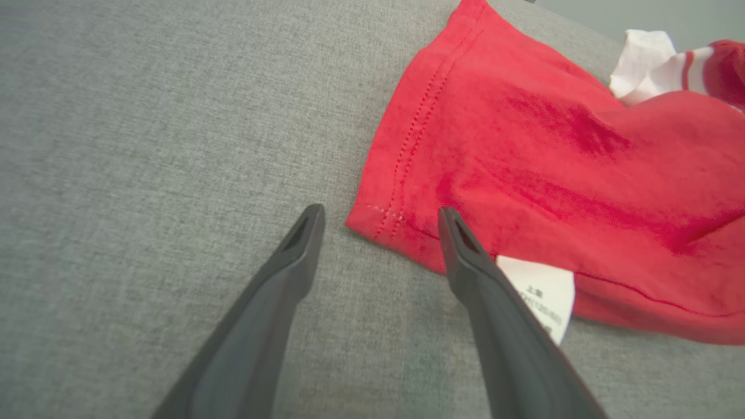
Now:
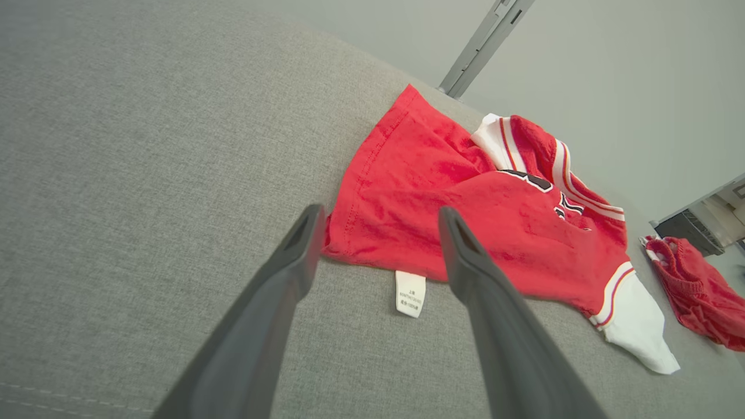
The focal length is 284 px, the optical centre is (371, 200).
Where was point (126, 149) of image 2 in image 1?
out of view
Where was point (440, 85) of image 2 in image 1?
out of view
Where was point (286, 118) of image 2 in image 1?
[195, 121]
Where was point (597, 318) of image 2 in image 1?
out of view
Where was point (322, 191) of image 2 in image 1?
hidden
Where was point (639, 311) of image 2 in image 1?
out of view
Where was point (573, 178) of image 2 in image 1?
out of view
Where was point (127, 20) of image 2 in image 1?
out of view
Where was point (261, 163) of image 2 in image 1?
[115, 273]
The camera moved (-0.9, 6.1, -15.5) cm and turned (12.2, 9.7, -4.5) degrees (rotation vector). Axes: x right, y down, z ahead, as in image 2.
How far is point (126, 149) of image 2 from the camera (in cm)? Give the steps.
Same point in image 1: out of view, so can't triangulate
Estimated depth ~ 18.3 cm
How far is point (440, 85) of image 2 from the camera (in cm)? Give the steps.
Same point in image 1: out of view, so can't triangulate
Estimated depth ~ 84.2 cm
